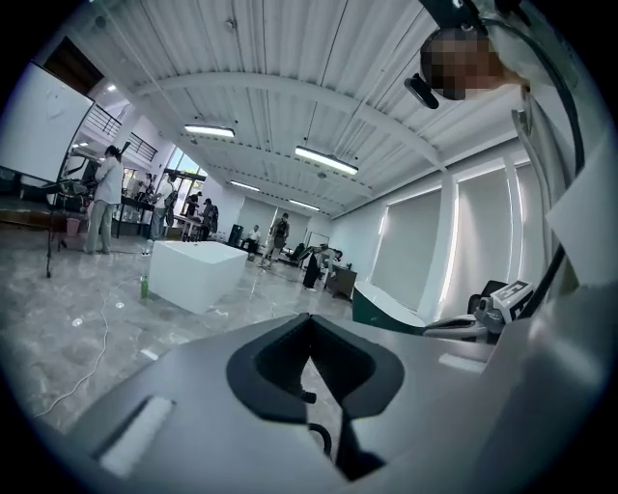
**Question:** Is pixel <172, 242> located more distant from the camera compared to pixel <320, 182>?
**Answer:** No

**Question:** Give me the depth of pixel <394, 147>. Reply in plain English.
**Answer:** The z-distance from the camera to pixel <394, 147> is 6.2 ft.

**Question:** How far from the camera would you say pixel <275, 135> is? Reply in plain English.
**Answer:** The estimated depth of pixel <275, 135> from the camera is 8.0 ft.

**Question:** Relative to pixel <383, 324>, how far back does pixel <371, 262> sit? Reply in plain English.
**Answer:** Along the optical axis, pixel <371, 262> is offset behind pixel <383, 324> by 5.9 ft.

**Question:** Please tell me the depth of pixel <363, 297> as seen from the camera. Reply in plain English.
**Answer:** From the viewpoint of this photo, pixel <363, 297> is 6.1 ft away.

